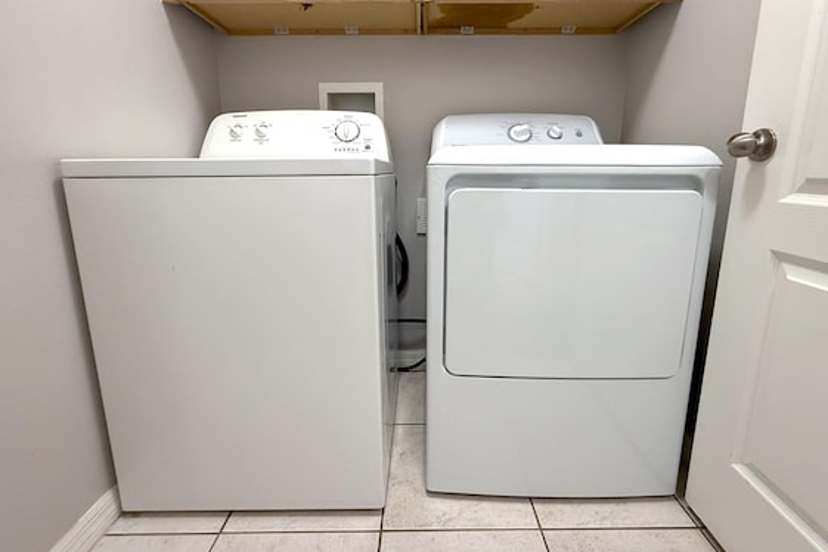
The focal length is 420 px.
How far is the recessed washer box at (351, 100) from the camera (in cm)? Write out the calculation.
Opposite edges: (319, 99), (384, 99)
Physical size ≈ 26.1 cm
Size in the image = 384 - 319 = 65 px
Distance = focal length × physical size / size in the image = 420 × 26.1 / 65 = 168.6 cm
